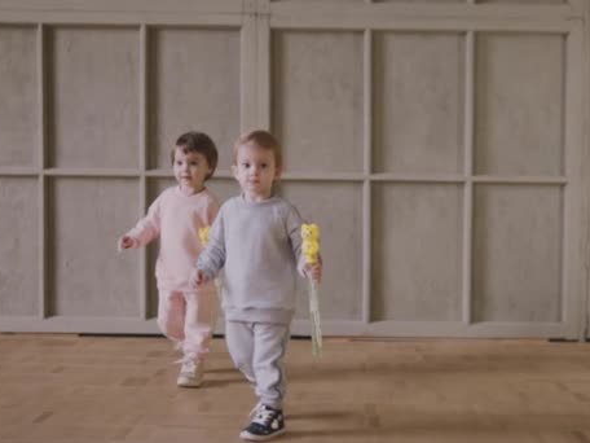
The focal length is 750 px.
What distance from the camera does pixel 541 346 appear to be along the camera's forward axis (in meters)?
3.52

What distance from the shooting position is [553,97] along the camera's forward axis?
11.8 ft

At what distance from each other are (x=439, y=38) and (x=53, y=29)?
6.10 feet

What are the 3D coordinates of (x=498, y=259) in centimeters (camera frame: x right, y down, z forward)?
(99, 19, 363)

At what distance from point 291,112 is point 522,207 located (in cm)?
121

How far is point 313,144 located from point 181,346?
1.20m

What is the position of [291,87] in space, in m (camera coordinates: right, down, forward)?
(-0.02, -0.65, 3.66)

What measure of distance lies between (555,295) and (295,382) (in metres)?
1.49

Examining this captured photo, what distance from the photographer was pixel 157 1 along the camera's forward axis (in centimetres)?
363

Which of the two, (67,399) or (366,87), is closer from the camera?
(67,399)

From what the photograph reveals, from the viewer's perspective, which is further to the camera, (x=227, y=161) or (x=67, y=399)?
(x=227, y=161)

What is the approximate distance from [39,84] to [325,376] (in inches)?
77.6

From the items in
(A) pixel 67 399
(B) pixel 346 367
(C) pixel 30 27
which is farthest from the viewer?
(C) pixel 30 27

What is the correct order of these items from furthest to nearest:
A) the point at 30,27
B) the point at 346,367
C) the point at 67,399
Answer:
the point at 30,27 → the point at 346,367 → the point at 67,399

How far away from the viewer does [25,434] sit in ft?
7.42

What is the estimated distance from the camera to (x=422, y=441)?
2197 mm

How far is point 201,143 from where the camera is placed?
2963 mm

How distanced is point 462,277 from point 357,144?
32.4 inches

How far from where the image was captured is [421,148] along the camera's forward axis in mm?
3636

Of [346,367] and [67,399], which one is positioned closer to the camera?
[67,399]

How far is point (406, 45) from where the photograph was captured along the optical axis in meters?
3.62

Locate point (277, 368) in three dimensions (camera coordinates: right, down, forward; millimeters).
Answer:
(-53, 453, 2332)

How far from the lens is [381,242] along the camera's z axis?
144 inches
